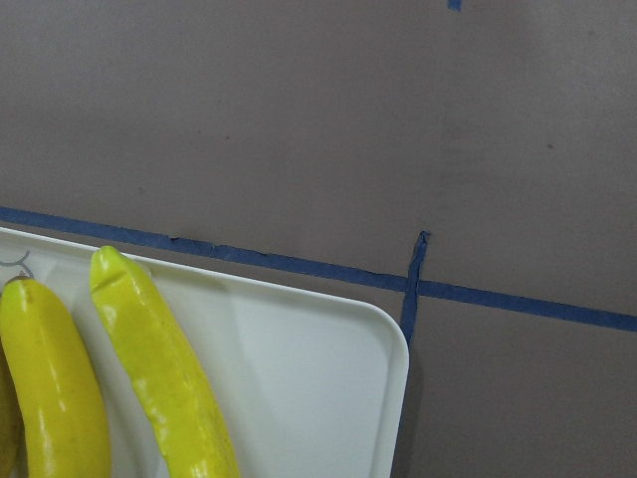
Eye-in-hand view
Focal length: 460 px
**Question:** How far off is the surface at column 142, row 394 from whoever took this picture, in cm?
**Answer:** About 26.7 cm.

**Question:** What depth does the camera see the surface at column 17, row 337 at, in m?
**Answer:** The camera is 0.271 m from the surface at column 17, row 337.

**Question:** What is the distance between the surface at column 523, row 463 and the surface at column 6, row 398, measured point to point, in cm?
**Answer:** roughly 31.8 cm

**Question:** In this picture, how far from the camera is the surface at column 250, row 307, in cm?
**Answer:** The depth is 30.2 cm.

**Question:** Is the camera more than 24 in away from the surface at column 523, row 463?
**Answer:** no

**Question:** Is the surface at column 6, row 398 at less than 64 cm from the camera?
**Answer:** yes

